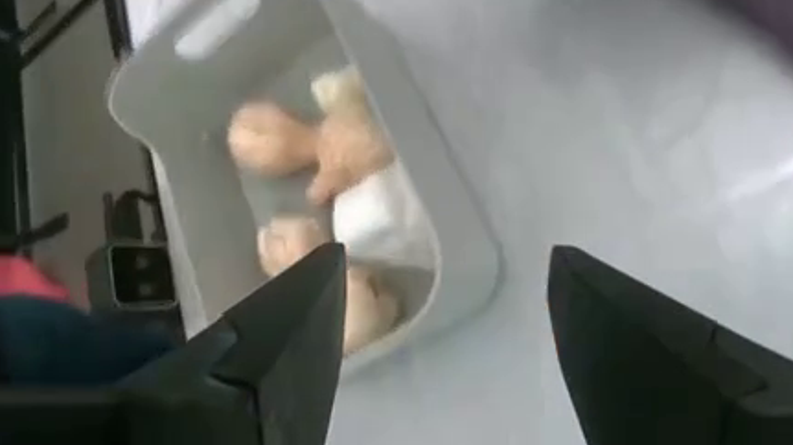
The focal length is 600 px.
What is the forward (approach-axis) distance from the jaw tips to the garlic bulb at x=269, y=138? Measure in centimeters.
20
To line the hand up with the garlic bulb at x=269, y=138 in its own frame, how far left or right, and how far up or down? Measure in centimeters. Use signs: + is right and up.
[-8, -4]
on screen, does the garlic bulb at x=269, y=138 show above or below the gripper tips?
above
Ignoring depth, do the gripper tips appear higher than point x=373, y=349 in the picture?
yes
